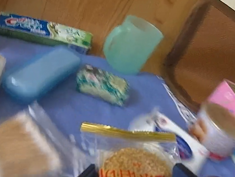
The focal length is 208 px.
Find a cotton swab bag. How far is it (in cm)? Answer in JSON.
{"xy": [12, 148], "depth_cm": 14.5}
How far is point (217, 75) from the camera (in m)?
0.537
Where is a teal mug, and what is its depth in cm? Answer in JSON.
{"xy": [131, 44], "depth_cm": 36.0}
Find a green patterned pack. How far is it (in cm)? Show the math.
Location: (102, 84)
Edges: (76, 75), (128, 95)
Span in the image = √((128 - 76)² + (95 - 75)²) = 56 px
Actual span ≈ 7.8 cm
Distance = focal length × actual span / span in the image = 208 × 7.8 / 56 = 29.0 cm
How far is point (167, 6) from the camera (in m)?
0.420
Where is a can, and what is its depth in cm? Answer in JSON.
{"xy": [221, 132], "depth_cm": 27.2}
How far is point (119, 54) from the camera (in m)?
0.376
